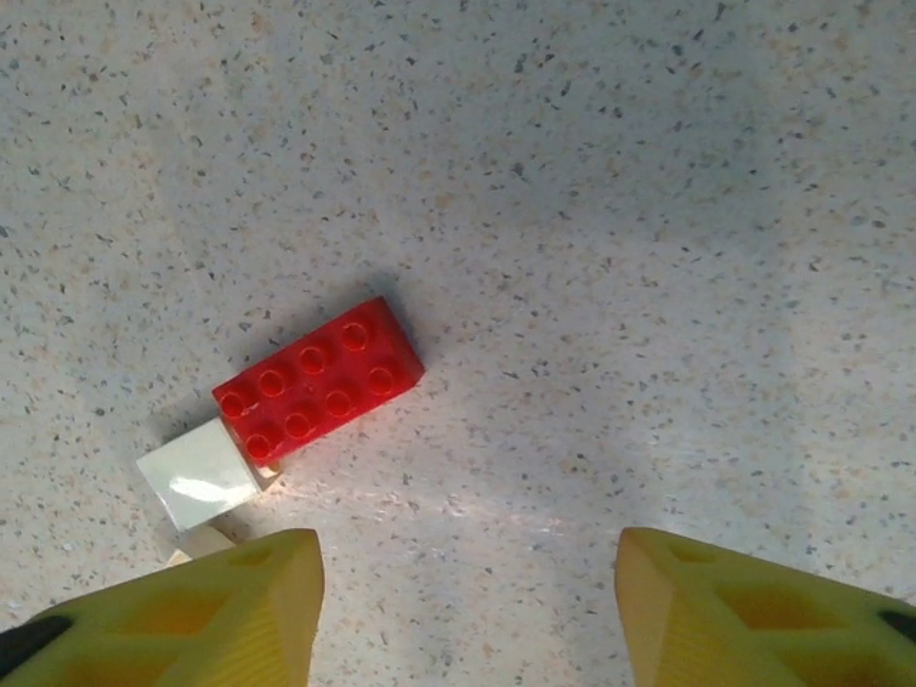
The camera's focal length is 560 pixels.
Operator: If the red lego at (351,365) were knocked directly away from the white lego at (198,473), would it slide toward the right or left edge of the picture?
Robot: right
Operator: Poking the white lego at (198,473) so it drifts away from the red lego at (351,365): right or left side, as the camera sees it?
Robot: right
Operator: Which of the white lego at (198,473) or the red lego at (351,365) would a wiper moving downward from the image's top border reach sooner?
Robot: the red lego
